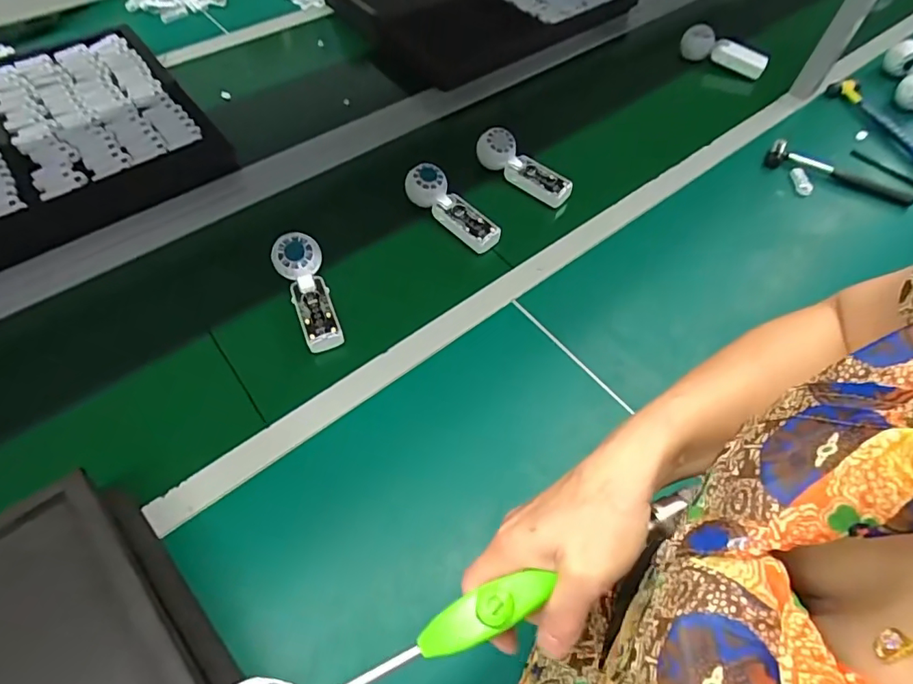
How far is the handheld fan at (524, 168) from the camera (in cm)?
83.4
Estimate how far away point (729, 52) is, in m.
1.065
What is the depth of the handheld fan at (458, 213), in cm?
78.4
